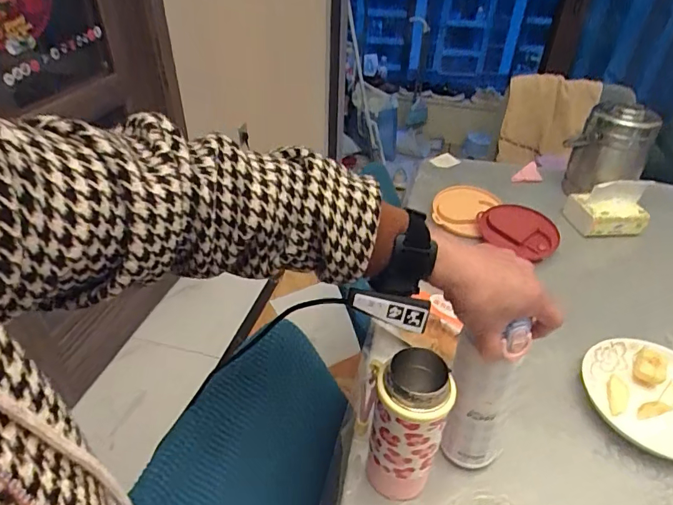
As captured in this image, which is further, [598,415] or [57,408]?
[598,415]

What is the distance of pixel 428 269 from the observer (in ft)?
1.220

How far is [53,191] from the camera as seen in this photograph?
23.0cm

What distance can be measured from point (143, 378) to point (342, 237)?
58.77 inches

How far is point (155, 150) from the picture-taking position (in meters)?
0.287

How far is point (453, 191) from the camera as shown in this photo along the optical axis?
1025mm

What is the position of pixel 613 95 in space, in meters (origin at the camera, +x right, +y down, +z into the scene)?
(0.895, -0.508, 1.473)

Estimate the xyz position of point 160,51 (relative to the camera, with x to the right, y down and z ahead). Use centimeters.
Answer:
(-51.9, -59.1, 134.2)

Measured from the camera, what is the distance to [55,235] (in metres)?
0.233

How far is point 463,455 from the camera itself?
0.524 m

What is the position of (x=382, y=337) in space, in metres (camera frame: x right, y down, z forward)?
(0.073, 0.134, 0.716)

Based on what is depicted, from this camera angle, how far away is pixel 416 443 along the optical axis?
17.04 inches

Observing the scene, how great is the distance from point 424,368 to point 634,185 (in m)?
0.756

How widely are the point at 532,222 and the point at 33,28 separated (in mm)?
1265

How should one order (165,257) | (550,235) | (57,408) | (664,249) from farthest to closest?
(664,249) → (550,235) → (165,257) → (57,408)

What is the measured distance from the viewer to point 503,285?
386mm

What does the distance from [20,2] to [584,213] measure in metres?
1.373

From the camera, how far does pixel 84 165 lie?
0.248 meters

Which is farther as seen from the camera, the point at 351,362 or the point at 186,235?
the point at 351,362

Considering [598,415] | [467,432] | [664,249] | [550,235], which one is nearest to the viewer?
[467,432]

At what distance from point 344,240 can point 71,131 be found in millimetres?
186

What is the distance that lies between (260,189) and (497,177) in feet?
3.793

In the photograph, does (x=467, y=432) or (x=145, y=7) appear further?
(x=145, y=7)
